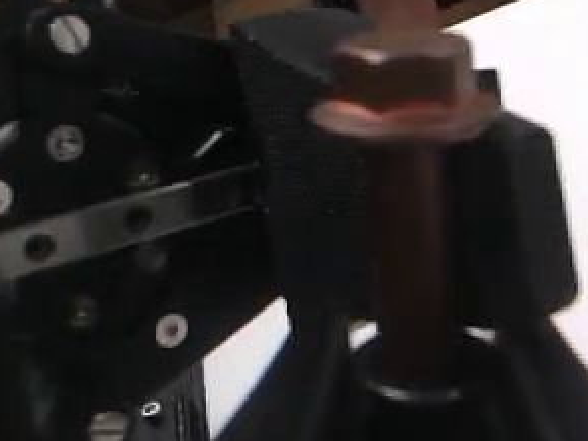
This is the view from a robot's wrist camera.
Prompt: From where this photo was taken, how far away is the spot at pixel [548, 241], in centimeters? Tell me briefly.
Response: In this image, the depth of the spot at pixel [548, 241] is roughly 10.9 centimeters.

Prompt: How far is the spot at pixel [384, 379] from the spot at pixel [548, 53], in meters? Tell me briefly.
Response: Between the spot at pixel [384, 379] and the spot at pixel [548, 53], the distance is 0.561 meters.

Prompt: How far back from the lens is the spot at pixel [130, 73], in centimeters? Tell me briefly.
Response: Measured from the camera, the spot at pixel [130, 73] is 17.4 centimeters away.

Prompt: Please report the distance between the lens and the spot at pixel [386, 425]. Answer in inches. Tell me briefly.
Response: The camera sees the spot at pixel [386, 425] at a depth of 4.2 inches.

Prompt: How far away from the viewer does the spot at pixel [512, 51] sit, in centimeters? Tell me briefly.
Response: The spot at pixel [512, 51] sits 65.2 centimeters from the camera.

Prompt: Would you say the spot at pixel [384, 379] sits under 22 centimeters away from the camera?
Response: yes

